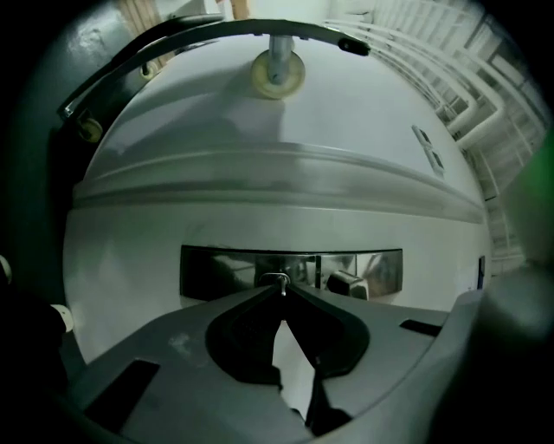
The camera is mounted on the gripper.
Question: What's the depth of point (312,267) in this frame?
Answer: 14.5 cm

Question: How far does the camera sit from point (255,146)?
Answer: 19.3 cm

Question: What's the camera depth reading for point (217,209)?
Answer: 16.7 cm

